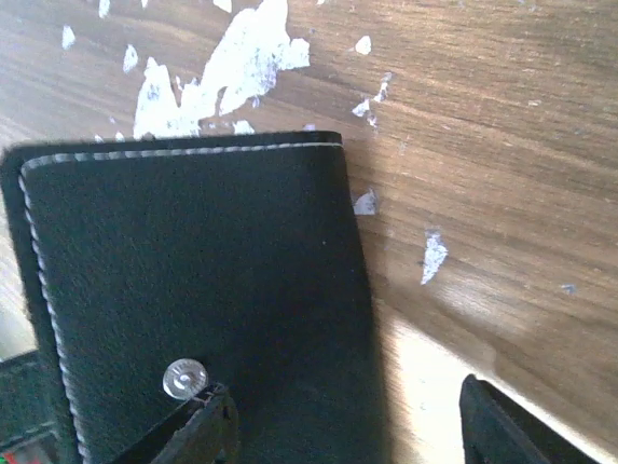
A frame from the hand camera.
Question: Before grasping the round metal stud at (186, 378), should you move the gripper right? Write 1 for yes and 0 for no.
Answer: 0

